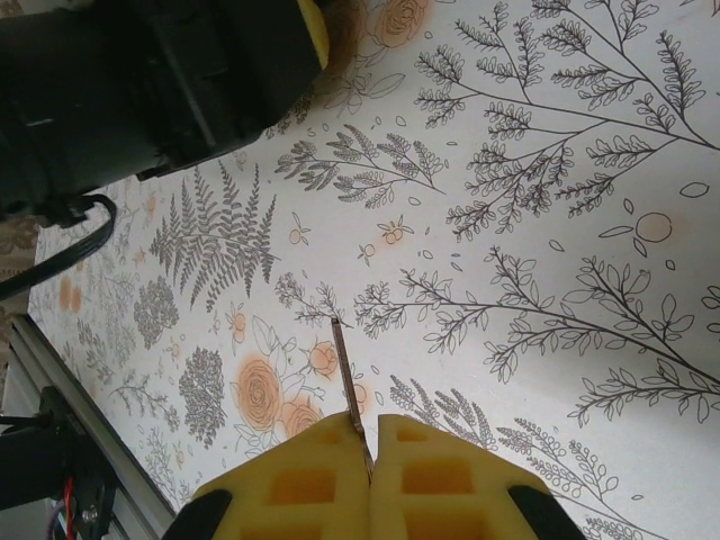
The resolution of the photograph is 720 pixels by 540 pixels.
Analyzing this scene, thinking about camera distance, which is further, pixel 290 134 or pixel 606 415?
pixel 290 134

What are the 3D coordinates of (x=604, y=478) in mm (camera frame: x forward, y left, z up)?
(132, -73, -64)

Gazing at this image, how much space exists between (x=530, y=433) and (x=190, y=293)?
236mm

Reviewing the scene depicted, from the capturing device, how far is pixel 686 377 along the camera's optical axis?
121 mm

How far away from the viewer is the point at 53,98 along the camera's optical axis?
12.7 centimetres

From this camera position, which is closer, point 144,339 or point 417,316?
point 417,316

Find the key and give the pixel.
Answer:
[347,377]

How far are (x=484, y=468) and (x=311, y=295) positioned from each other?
0.161 metres

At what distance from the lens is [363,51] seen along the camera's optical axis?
209 millimetres

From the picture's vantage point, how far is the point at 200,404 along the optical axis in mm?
284

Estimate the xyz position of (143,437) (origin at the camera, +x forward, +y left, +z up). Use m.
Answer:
(0.336, 0.170, -0.129)

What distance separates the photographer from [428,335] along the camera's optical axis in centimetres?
17.6

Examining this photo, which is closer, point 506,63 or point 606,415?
point 606,415

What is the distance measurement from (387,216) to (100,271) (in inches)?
13.48

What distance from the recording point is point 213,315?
280 millimetres

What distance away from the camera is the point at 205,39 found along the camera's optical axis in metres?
0.137

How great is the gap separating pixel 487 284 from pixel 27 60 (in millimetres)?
161

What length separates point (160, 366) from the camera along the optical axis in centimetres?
32.4
